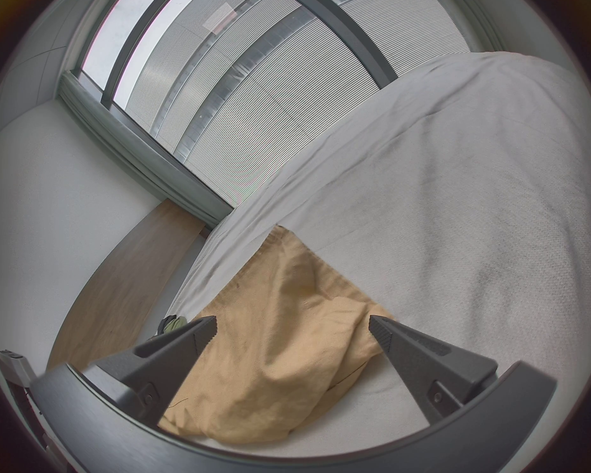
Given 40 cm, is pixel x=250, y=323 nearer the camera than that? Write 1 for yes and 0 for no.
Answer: 1
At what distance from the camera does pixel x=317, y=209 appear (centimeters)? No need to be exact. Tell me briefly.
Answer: The depth is 28 cm.
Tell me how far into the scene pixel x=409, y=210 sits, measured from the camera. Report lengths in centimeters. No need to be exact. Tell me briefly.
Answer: Its depth is about 14 cm.
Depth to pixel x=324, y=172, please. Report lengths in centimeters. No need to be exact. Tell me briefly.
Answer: Estimated at 37 cm.
